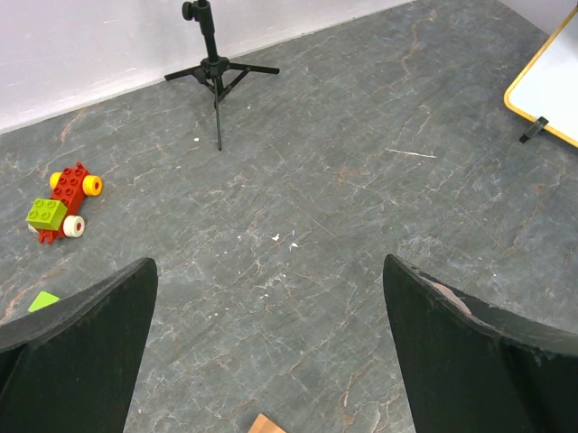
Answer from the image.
Tell me the distance between the small tripod at (212, 65) and the green block at (48, 211). Roughly is fine. Estimated: 291 mm.
Tell me the width of the green block at (48, 211) in the real world. Roughly is fine. About 39 mm.
How far back from the lens is the small tripod? Roughly is fine. The small tripod sits about 553 mm away.
